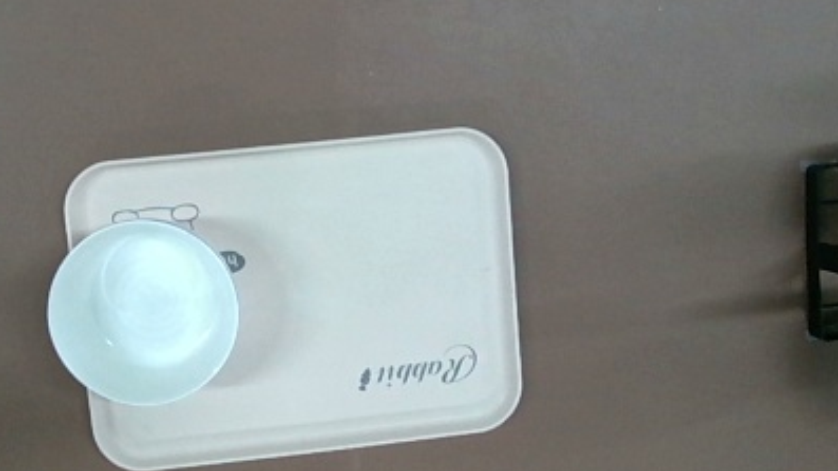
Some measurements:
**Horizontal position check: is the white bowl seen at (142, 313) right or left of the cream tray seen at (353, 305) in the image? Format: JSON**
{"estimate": "left"}

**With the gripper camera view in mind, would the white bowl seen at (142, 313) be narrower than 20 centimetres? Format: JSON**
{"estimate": true}

